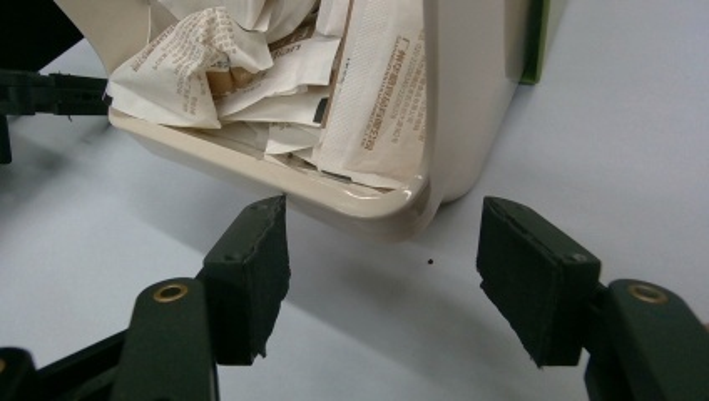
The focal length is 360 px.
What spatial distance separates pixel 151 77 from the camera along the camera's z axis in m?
0.126

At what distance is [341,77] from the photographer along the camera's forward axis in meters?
0.114

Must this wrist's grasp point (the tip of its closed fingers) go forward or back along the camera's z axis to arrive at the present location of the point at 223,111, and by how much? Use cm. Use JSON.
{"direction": "forward", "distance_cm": 2.4}

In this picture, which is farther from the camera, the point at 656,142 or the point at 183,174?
the point at 183,174

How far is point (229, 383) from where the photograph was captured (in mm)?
126

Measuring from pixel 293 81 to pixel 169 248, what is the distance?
0.100 metres

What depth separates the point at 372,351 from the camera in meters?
0.120

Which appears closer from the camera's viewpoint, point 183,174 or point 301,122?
point 301,122

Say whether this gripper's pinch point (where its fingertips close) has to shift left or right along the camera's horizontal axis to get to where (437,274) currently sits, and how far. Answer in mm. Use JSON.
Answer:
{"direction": "right", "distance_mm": 21}

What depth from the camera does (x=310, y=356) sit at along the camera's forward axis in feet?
0.407

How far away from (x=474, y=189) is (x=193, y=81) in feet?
0.366

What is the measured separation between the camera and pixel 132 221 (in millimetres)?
184

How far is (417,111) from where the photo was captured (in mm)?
106

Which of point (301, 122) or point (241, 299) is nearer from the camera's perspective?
point (241, 299)

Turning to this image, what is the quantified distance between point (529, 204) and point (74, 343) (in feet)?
0.631

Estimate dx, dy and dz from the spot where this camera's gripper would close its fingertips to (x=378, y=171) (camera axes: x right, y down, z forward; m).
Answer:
(-0.001, -0.015, -0.001)

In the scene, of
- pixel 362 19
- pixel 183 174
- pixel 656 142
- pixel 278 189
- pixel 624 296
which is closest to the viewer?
pixel 624 296

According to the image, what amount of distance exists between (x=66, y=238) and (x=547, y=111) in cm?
24.4

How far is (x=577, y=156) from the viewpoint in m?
0.140

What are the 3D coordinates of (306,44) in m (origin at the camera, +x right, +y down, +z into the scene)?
(-0.017, -0.056, 0.129)

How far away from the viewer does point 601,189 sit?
0.131 meters

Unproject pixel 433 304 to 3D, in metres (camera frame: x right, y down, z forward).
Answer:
(0.027, 0.036, 0.123)

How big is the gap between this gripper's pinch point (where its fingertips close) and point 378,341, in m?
0.042

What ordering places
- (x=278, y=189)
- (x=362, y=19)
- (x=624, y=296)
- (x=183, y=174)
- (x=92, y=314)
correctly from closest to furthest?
(x=624, y=296)
(x=278, y=189)
(x=362, y=19)
(x=92, y=314)
(x=183, y=174)

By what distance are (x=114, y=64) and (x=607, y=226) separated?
0.188 meters

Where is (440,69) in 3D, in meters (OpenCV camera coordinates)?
(0.016, -0.023, 0.065)

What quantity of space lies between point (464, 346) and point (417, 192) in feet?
0.198
